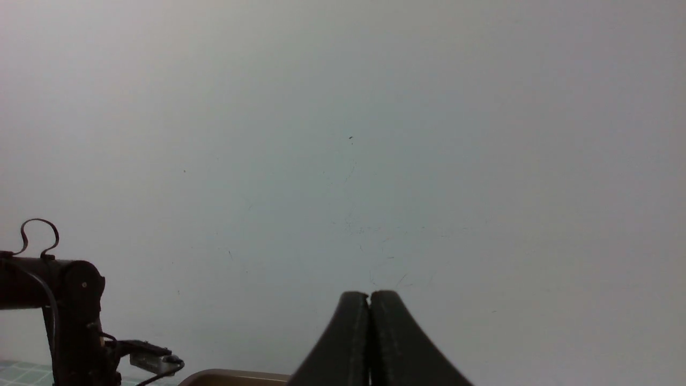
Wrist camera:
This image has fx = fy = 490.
From the camera's viewpoint, the closer of pixel <189, 348> and pixel <387, 162> is pixel <387, 162>.
Pixel <121, 274> appears at a camera distance of 80.1cm.
Measured from the camera, pixel <302, 301> is 71.3cm away.
Between pixel <189, 348> and pixel <302, 301>, the distance is 22.6cm.
